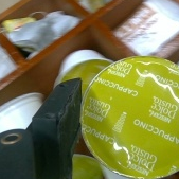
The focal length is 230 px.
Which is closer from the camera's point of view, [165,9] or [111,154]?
[111,154]

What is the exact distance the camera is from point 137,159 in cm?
8.2

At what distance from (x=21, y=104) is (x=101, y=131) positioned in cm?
9.8

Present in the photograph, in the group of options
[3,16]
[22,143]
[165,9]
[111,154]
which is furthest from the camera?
[3,16]

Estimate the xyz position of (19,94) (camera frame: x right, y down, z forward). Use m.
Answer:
(-0.053, 0.004, 0.185)

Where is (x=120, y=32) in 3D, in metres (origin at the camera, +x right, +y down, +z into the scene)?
(0.026, -0.049, 0.192)

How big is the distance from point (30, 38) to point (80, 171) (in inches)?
4.18

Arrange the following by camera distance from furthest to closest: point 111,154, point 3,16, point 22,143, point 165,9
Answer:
point 3,16 → point 165,9 → point 111,154 → point 22,143

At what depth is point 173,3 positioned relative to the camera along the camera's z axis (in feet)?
0.57

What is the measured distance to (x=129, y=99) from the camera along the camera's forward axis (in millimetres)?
86

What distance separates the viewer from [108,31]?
0.17m

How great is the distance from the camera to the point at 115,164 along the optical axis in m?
0.08

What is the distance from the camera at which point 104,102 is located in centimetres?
8.8

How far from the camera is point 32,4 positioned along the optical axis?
214 millimetres

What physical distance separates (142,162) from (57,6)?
18.0cm

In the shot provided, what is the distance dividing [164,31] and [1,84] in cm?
13.0

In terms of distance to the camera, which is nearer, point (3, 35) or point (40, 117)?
point (40, 117)

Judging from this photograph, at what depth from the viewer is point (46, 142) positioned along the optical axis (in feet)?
0.22

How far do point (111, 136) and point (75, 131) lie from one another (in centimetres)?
1.3

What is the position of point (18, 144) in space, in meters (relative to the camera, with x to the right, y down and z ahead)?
(-0.018, 0.014, 0.064)

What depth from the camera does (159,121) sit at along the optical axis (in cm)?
8.2

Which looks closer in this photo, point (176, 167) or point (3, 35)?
point (176, 167)
